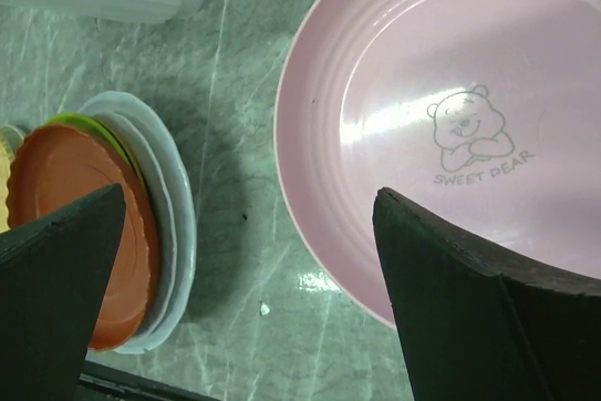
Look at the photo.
Q: Work out how far the gripper fingertips are from the white plate at pixel (x=123, y=103). I need it in inches. Leave out the unit.
A: 8.6
Q: To grab the pink plate at pixel (x=443, y=81), do I steer left or right?
A: right
Q: I need the approach-axis distance from the fingertips to the pink plate at pixel (x=443, y=81). I need it in inches. Leave out the unit.
A: 3.3
